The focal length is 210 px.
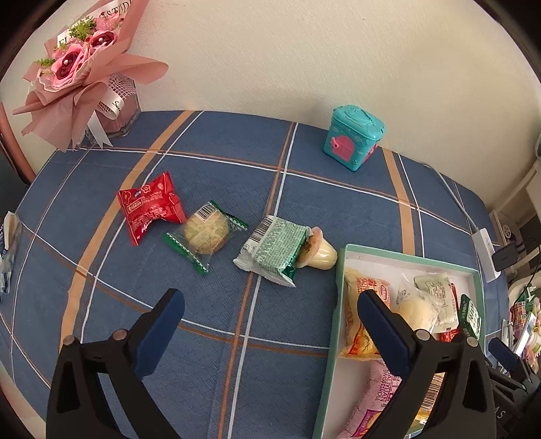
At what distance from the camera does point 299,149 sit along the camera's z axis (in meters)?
0.33

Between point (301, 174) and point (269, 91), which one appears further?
point (269, 91)

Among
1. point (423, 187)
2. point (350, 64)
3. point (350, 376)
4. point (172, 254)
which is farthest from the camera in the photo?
point (423, 187)

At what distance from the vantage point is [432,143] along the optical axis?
12.73 inches

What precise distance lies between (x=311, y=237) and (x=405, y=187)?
0.793 feet

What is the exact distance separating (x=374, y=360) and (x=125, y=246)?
31.6 cm

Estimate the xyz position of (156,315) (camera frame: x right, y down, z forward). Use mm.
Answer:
(-50, 36, 76)

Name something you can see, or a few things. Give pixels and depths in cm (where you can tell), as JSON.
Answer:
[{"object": "green biscuit pack", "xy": [276, 246], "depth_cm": 20.7}, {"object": "jelly cup", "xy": [321, 254], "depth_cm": 21.1}, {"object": "red packet", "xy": [150, 206], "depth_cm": 20.6}, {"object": "clear-wrapped cookie", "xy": [204, 232]}, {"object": "blue plaid tablecloth", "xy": [216, 337], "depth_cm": 18.5}]

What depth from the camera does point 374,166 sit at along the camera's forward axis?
1.092ft

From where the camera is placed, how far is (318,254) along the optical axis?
0.21 meters

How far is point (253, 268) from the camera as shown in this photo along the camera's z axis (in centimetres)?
21.4

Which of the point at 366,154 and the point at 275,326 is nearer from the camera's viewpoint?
the point at 275,326

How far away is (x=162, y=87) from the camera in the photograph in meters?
0.33

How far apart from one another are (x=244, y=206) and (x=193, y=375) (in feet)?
0.67

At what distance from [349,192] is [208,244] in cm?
21.2

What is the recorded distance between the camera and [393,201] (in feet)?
0.95

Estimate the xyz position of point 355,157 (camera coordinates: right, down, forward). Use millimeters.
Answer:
(136, -120, 296)

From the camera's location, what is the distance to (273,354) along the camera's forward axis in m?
0.18
